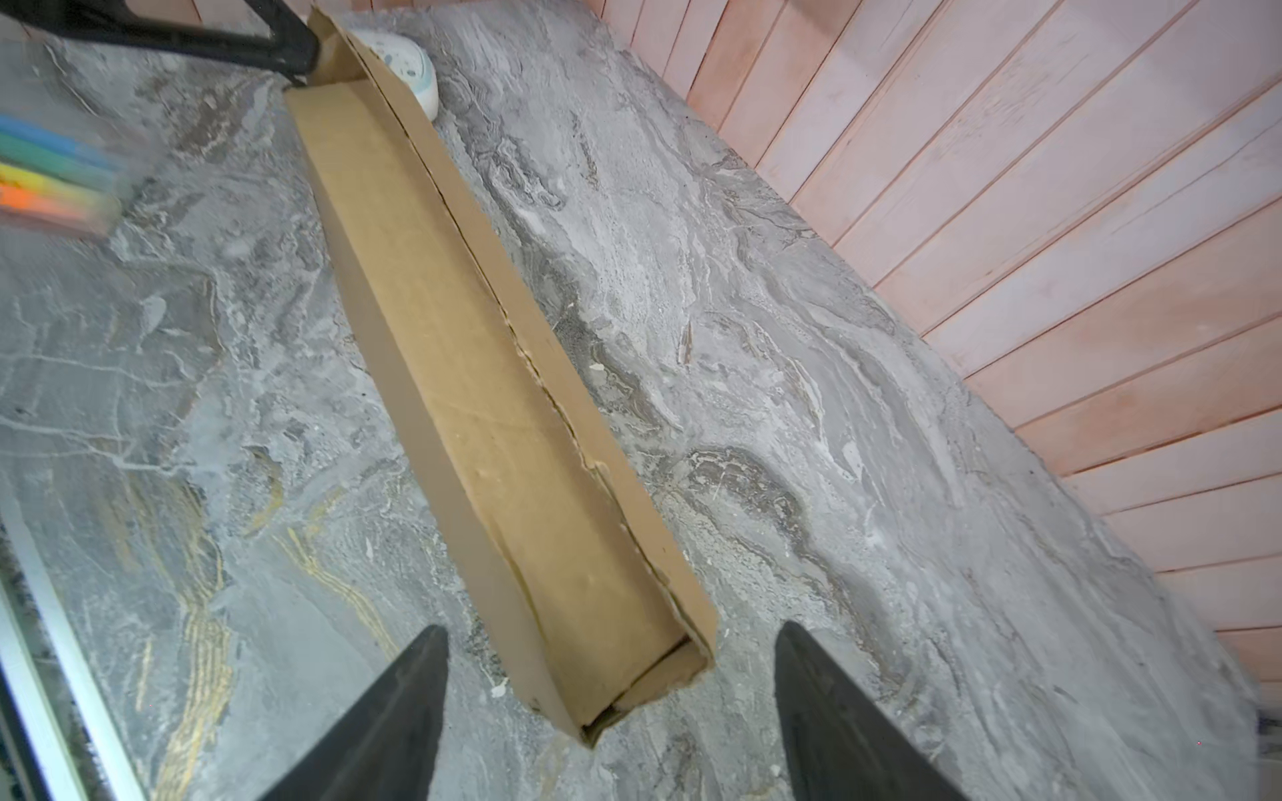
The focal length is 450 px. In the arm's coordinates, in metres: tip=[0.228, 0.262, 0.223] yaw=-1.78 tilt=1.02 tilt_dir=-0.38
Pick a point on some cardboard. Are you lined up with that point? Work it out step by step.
Cardboard: pixel (594, 607)
Spot straight below the gripper: (558, 656)
Error right in the image ≈ 0.011 m
Error up in the image ≈ 0.012 m
Image right, in the arm's axes = (cos(yaw), sin(yaw)) = (cos(-1.78), sin(-1.78)) = (-0.208, -0.978)
Image up, in the arm's axes = (-sin(yaw), cos(yaw)) = (0.978, -0.208)
Move = error right * image right + error up * image up = 0.011 * (-0.208, -0.978) + 0.012 * (0.978, -0.208) = (0.009, -0.013) m
New position = tip + move = (0.228, 0.262) + (0.009, -0.013) = (0.237, 0.249) m
Length of the move = sqrt(0.009^2 + (-0.013)^2) = 0.016 m
Lined up (within 0.02 m)? 0.016 < 0.02, so yes
